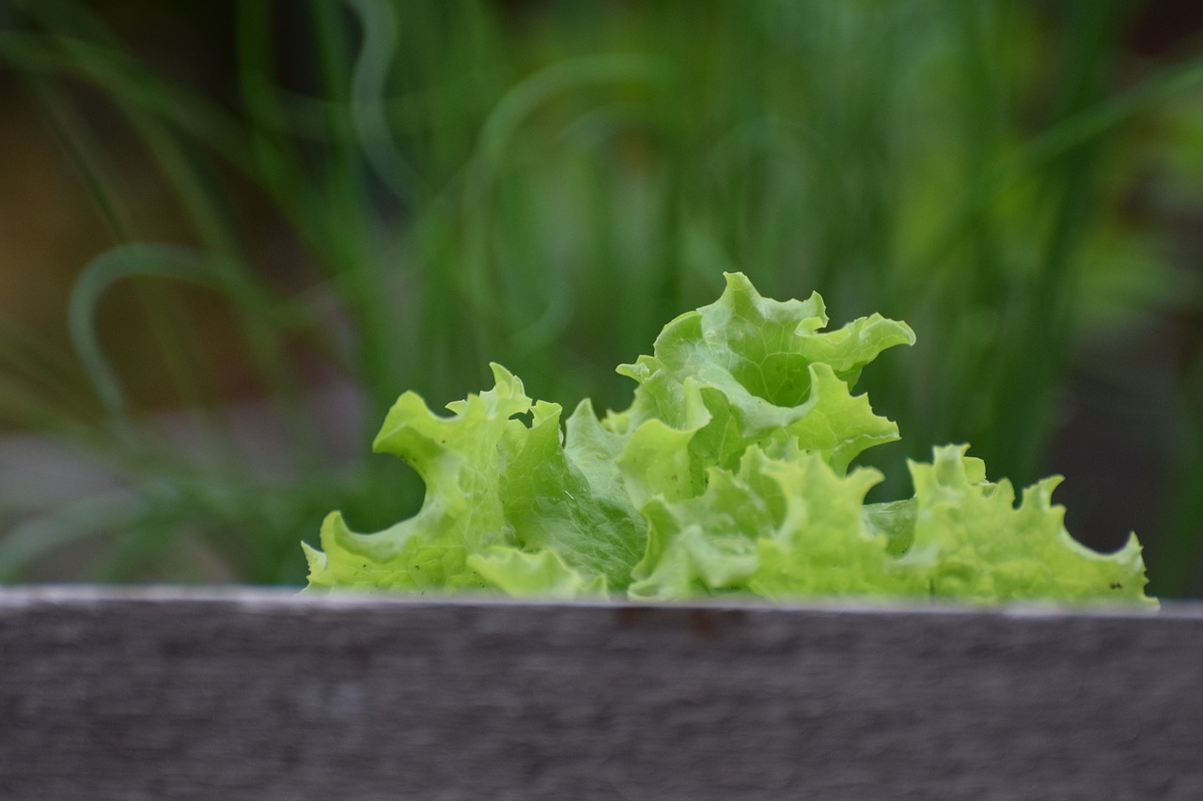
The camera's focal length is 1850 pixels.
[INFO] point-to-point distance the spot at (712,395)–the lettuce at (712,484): 4 cm
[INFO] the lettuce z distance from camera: 43 cm
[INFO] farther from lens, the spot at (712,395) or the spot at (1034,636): the spot at (712,395)
